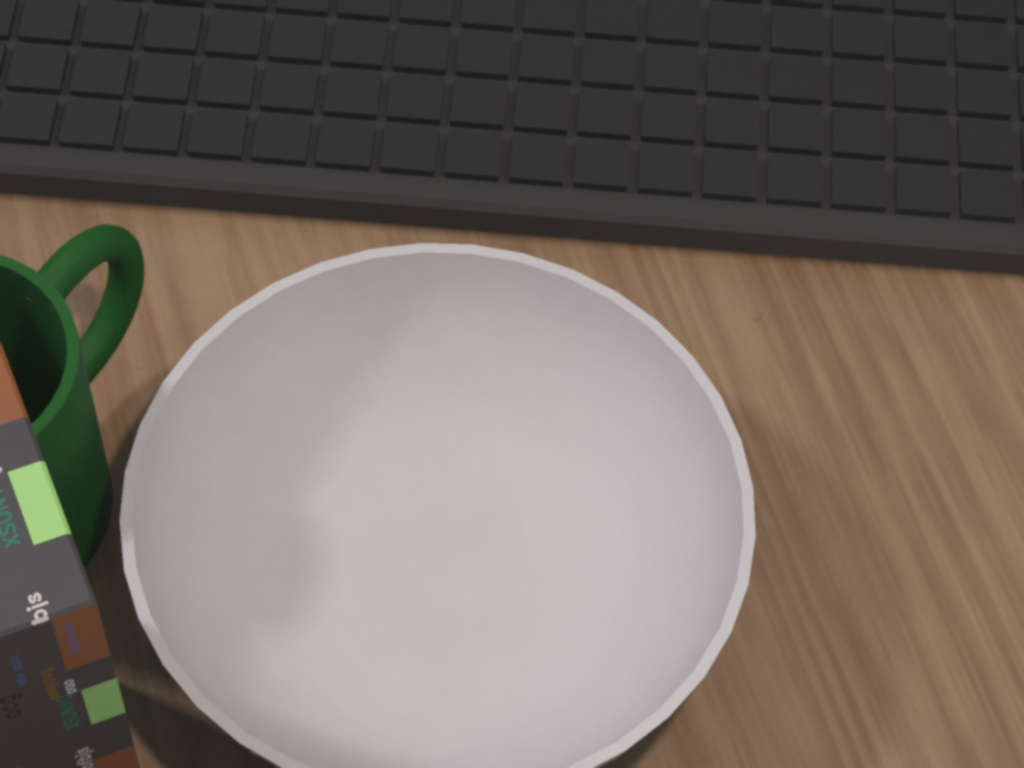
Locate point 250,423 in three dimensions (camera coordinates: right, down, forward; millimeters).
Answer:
(-71, 11, 649)

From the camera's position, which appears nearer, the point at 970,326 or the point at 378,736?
the point at 378,736

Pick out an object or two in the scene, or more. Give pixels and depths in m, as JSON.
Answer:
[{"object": "bowl", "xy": [437, 516], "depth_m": 0.654}]

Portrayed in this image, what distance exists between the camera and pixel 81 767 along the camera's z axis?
19.64 inches

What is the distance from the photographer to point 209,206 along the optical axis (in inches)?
27.82

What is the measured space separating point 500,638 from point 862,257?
165mm

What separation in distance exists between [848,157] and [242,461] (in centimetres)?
20.5

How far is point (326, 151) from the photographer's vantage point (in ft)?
2.302

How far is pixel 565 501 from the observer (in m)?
0.657

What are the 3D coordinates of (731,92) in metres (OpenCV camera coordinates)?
(0.066, -0.088, 0.718)

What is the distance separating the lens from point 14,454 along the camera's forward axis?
1.501 ft

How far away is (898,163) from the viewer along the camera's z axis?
2.329 feet

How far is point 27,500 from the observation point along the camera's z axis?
0.452 meters

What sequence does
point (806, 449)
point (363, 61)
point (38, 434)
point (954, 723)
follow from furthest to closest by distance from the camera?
point (363, 61), point (806, 449), point (954, 723), point (38, 434)

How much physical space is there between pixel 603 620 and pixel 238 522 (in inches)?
4.01

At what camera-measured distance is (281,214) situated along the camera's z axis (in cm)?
70.7

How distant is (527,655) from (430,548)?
0.041 meters

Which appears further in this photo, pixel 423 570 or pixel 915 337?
pixel 915 337
